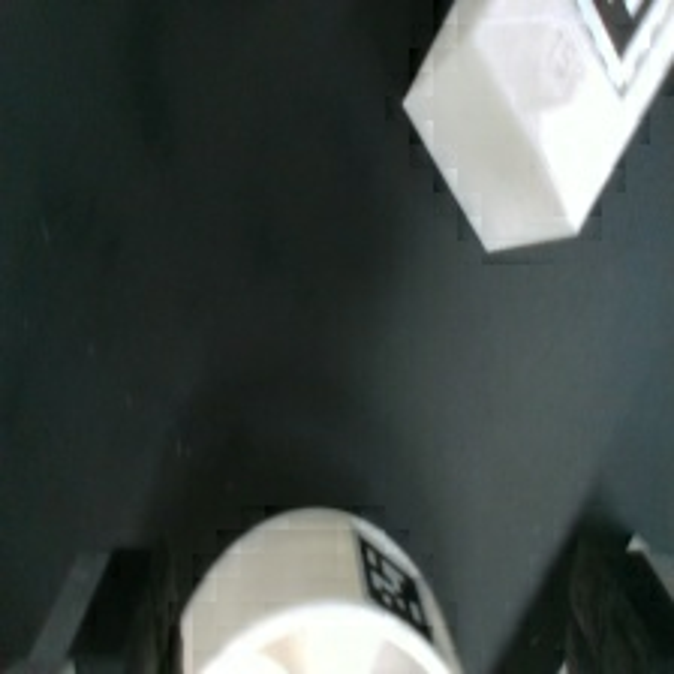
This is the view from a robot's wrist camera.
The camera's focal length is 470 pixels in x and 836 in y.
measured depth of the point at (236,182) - 130 millimetres.
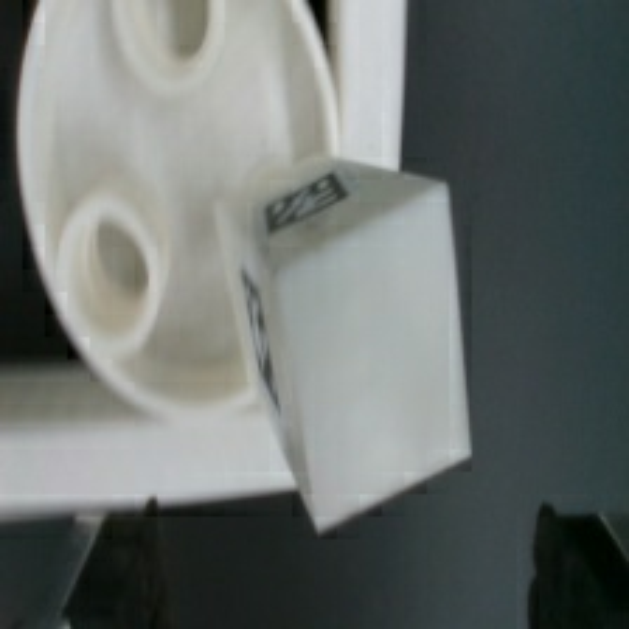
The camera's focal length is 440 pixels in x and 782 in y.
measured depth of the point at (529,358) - 215 millimetres.
